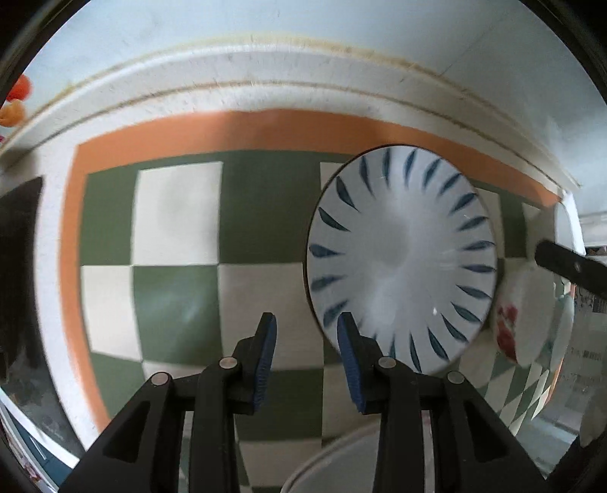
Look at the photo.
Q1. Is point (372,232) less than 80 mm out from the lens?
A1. no

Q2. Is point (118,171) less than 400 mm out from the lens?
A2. yes

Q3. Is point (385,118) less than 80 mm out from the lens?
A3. no

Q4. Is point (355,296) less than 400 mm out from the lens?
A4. yes

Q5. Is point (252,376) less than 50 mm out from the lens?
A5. no

